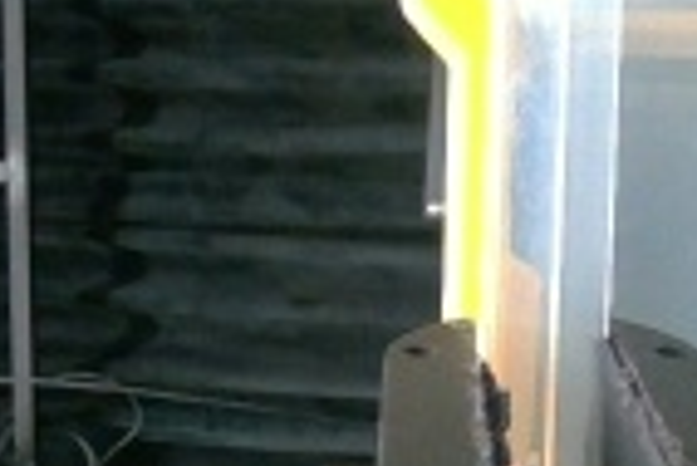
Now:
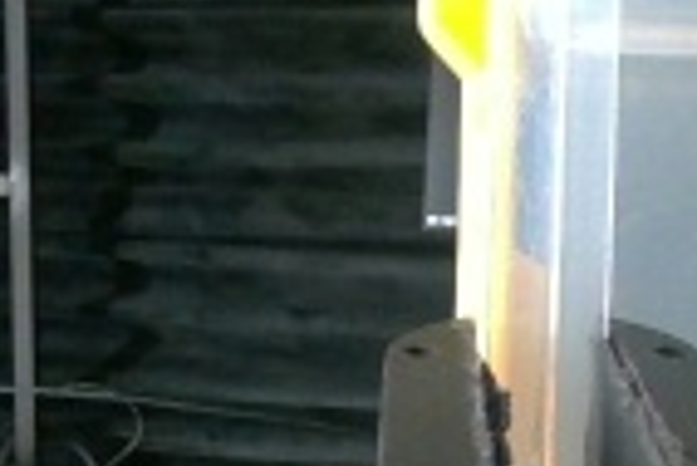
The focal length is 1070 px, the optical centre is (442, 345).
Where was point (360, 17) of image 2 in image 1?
[360, 2]
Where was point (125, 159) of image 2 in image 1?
[122, 146]
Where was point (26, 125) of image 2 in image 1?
[23, 111]
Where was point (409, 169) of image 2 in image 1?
[410, 156]
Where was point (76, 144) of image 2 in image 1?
[73, 131]
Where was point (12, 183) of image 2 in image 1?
[9, 171]
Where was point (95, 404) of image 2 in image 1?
[93, 394]
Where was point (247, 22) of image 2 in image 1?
[247, 7]
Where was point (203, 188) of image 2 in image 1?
[202, 176]
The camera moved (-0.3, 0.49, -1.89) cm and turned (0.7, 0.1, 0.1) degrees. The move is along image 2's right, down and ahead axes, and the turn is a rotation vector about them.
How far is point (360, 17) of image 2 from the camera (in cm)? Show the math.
Same point in image 1: (360, 2)
Lens distortion: small
Without the rotation = (360, 2) rotated by (-0.7, -0.1, -0.1) degrees = (358, 16)
Parallax in x = 358 - 360 = -2 px, too small to triangulate
Depth ≈ 205.0 cm
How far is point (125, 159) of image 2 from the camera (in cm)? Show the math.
Same point in image 1: (122, 146)
Lens distortion: small
Without the rotation = (122, 146) rotated by (-0.7, -0.1, -0.1) degrees = (120, 160)
Parallax in x = 120 - 125 = -5 px, too small to triangulate
Depth ≈ 210.4 cm
